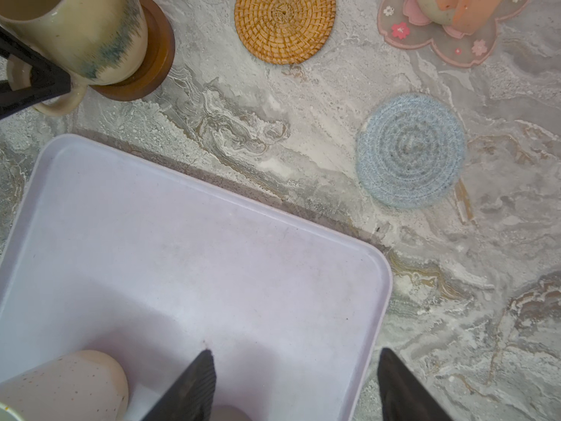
Side of the wooden disc located at [283, 29] with respect to the end effector: left or right?
left
Tool tip moves 400 millimetres along its heading. Still short of the blue disc located at [410, 141] afterwards? Return a boolean.
false
Is the beige mug located at [90, 35] to your left, gripper-wise? Return a boolean.
true
what's the in-plane offset to the blue disc located at [410, 141] from the tool tip's line
Use mm. No need to be exact. Write numbers in words.
right one hundred fifteen millimetres / up forty-one millimetres
What lateral offset do the fingertips have to make up to be aligned with the tray located at [150, 268]? Use mm. No need to be exact. Write numbers in words.
left one hundred forty-nine millimetres
how far do I still have to push forward to be even with the wooden disc located at [283, 29]
Use mm. No need to be exact. Write numbers in words.
two hundred sixty millimetres
Does pointing the jaws straight at the beige mug located at [90, 35] require an upward or a downward shift in the gripper camera image?
up
Ignoring left-right and up-down, how far ahead of the fingers along the tool axis is the beige mug located at [90, 35]? Use mm. No need to be exact. Write numbers in words.
one hundred seventy-seven millimetres
